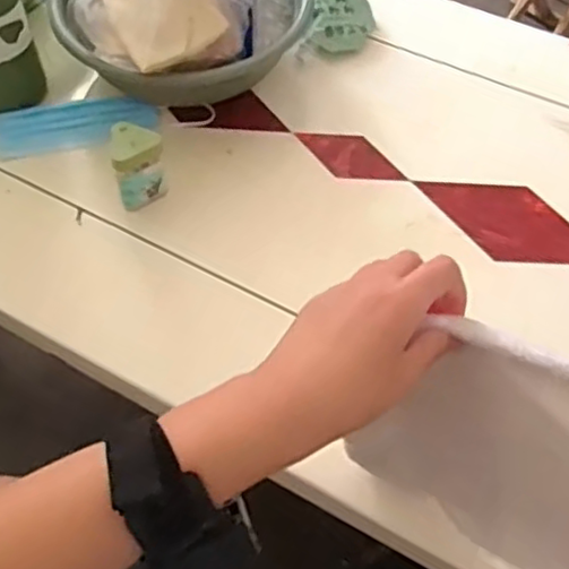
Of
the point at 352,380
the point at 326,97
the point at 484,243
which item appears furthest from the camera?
the point at 326,97

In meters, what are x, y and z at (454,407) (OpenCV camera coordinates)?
(0.109, 0.077, 0.481)

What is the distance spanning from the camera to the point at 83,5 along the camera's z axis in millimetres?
701

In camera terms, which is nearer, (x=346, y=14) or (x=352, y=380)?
(x=352, y=380)

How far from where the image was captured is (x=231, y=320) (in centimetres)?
70.9

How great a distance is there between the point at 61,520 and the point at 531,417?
0.850ft

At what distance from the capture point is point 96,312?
70.8cm

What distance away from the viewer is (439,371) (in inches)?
18.45

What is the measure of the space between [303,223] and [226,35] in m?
0.201

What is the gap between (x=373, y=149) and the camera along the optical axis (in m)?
0.780

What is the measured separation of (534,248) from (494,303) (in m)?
0.076

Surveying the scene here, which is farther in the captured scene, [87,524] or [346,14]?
[346,14]

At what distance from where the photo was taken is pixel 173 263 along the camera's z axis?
0.715 meters

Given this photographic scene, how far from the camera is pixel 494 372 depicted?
433 mm

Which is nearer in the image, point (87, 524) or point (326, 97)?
point (87, 524)

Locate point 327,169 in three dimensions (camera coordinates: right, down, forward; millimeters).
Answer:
(45, -121, 751)

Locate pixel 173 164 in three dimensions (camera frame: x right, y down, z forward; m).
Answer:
(-0.115, -0.125, 0.748)

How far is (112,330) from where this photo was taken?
706 millimetres

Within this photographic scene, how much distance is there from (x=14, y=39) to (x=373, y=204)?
0.400 metres

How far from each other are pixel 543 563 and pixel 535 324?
0.257 metres

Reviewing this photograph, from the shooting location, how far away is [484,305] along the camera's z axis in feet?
2.241

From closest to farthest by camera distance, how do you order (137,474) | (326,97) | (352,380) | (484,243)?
(137,474) < (352,380) < (484,243) < (326,97)

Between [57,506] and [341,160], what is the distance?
0.498 m
